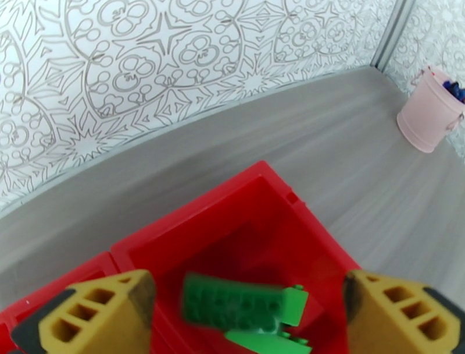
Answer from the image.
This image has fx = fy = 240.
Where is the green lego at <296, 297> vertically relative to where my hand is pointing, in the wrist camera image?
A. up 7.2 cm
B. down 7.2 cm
B. down 7.2 cm
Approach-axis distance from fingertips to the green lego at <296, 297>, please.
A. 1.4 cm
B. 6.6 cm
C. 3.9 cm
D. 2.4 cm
C. 3.9 cm
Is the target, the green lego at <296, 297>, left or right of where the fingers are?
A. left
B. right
B. right
